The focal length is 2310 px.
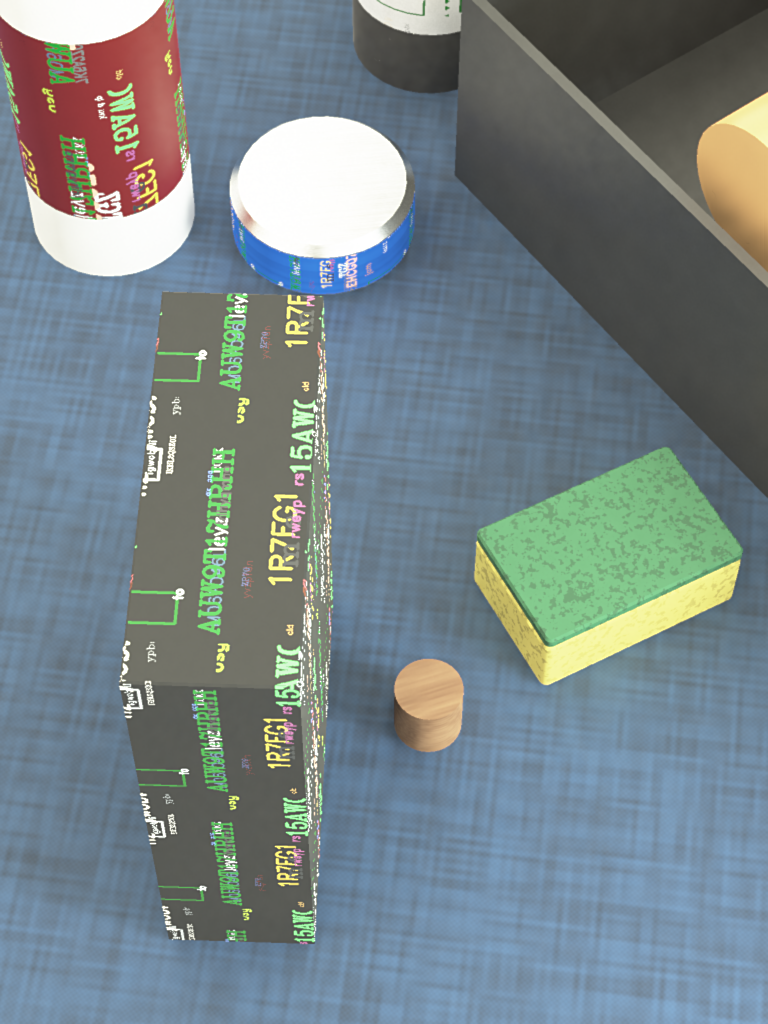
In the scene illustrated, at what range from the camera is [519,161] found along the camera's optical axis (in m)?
1.04

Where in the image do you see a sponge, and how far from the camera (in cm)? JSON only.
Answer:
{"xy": [606, 564], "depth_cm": 94.1}

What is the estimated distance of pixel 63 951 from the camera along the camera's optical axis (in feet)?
2.92

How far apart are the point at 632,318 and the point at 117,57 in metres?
0.25

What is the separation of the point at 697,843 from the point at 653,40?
16.24 inches

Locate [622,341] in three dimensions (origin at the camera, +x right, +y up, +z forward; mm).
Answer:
(108, 77, 1044)

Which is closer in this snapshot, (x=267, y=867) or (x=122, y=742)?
(x=267, y=867)

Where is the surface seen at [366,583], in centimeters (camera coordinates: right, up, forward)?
(-0.7, -3.0, 98.0)

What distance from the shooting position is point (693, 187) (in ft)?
3.60

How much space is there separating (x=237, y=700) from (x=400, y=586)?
0.26 meters

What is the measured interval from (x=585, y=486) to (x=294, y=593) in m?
0.25

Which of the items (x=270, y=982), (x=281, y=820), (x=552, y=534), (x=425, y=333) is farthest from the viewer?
(x=425, y=333)

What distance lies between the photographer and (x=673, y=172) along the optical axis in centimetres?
110.2

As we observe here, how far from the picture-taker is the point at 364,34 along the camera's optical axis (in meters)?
1.12

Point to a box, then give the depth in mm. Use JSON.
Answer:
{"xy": [233, 615], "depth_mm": 733}

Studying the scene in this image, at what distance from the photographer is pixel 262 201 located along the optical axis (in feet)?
3.44

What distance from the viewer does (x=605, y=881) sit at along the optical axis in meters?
0.91

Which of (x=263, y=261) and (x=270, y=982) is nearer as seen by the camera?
(x=270, y=982)

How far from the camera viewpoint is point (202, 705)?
0.73m
